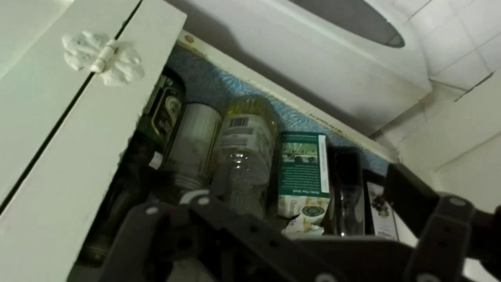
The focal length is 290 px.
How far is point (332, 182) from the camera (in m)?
0.423
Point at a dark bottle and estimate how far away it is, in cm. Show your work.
Location: (150, 143)
Edge pixels: (94, 264), (180, 77)
Span in the image = sqrt((180 - 94)^2 + (264 - 77)^2) = 206 px
Physical span: about 23.3 cm
Distance from the camera = focal length * physical span / span in the image = 290 * 23.3 / 206 = 32.8 cm
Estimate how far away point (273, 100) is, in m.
0.401
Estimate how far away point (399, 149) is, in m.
0.487
